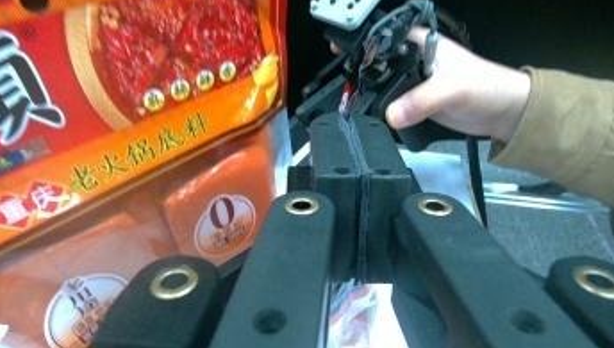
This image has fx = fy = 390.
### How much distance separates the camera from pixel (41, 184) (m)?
0.142

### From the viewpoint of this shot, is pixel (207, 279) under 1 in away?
nope

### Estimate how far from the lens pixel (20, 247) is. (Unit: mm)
142

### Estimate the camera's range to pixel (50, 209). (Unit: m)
0.145

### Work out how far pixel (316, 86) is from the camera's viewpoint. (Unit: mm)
322

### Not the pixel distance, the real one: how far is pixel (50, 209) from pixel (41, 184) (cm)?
1.0

